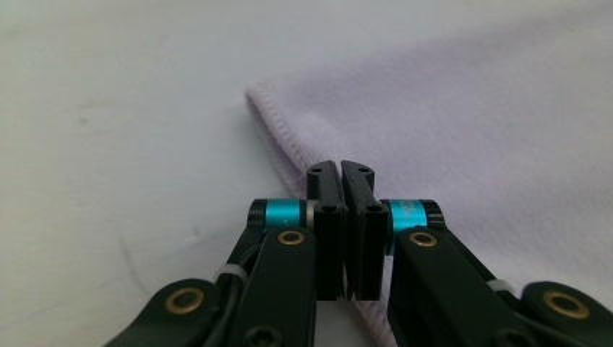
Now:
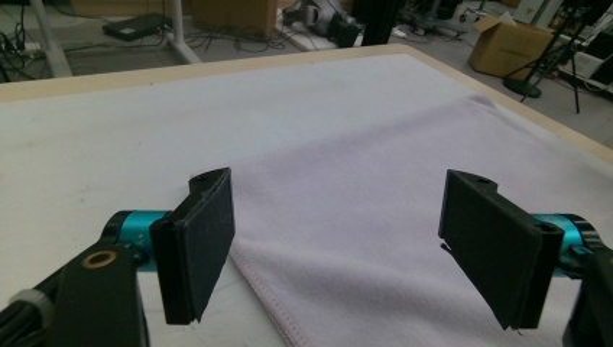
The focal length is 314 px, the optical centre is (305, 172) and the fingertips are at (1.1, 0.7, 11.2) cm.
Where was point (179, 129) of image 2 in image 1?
[226, 17]
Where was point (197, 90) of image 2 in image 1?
out of view
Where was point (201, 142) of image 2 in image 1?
[258, 38]
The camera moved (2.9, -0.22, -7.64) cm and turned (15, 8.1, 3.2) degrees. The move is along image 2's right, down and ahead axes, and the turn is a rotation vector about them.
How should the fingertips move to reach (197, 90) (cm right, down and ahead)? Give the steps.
In image 1: out of view, so can't triangulate
Depth by eye ≈ 31.4 cm
Right of the camera = (x − centre x) × depth / focal length = (197 − 305) × 31.4 / 314 = -10.8 cm
Down from the camera = (y − centre y) × depth / focal length = (90 − 172) × 31.4 / 314 = -8.2 cm
From the fingertips = (right, down, depth) − fingertips = (-10.8, -8.2, 31.4) − (1.1, 0.7, 11.2) = (-11.9, -8.9, 20.2) cm
Between the fingers? no
